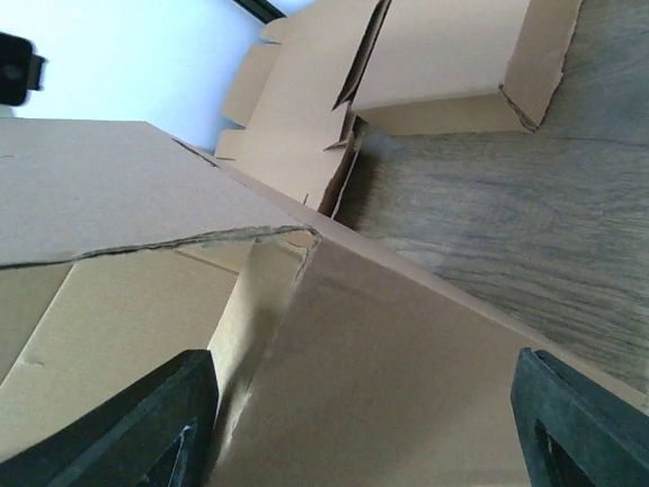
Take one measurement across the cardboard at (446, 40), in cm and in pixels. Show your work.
Real span ≈ 19.4 cm
Edge pixels: (376, 40), (569, 40)
Span in pixels = 569 − 376 = 193 px
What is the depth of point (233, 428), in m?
0.090
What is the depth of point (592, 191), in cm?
31.6
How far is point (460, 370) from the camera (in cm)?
13.1
